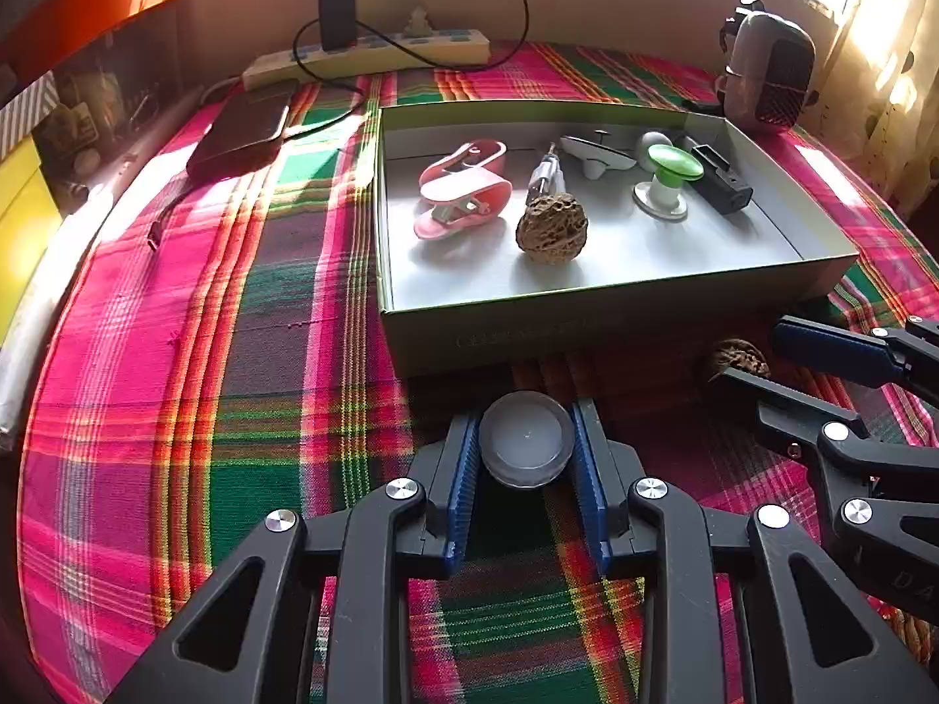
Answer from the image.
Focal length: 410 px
To grasp the walnut located at (550, 230), the gripper must open about 0.03 m.
A straight line from the green lid located at (675, 168) to the walnut located at (550, 230) would be 0.09 m long.
The green lid located at (675, 168) is at a depth of 0.19 m.
